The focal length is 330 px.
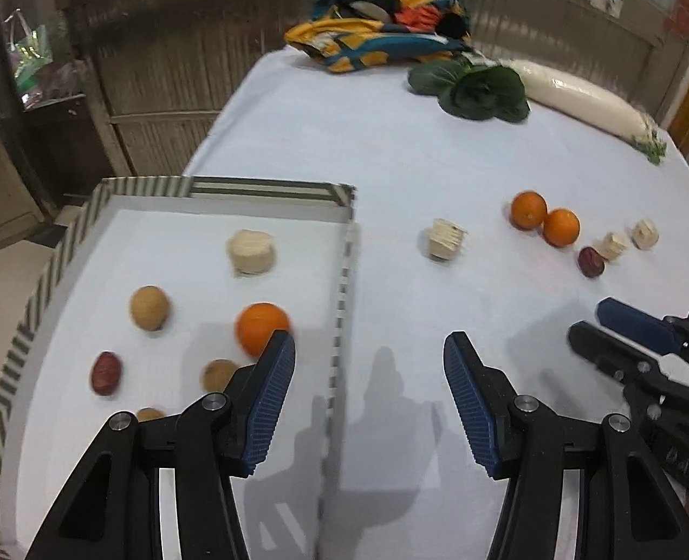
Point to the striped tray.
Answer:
[342, 285]

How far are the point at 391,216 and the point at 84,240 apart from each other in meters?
0.260

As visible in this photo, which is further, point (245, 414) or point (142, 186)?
point (142, 186)

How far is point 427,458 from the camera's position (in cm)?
15.8

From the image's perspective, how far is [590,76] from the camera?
1.588 feet

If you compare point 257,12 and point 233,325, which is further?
point 257,12

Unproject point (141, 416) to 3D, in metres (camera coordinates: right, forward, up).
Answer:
(-0.109, 0.144, -0.074)

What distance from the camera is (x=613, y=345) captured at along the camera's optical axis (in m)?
0.116

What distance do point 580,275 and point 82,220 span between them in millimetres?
418

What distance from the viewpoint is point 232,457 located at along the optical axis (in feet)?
0.220

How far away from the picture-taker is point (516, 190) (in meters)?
0.283

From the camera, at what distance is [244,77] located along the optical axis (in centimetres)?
66.6

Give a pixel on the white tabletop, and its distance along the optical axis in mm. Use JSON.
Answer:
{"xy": [400, 166], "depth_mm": 293}

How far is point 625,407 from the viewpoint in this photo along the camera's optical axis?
164 millimetres

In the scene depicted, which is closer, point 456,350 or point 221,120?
point 456,350

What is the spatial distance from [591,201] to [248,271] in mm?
347

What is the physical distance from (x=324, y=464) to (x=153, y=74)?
96.1 cm

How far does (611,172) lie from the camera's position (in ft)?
1.059

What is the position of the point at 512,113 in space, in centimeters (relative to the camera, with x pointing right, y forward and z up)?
(21.9, 35.8, 21.8)
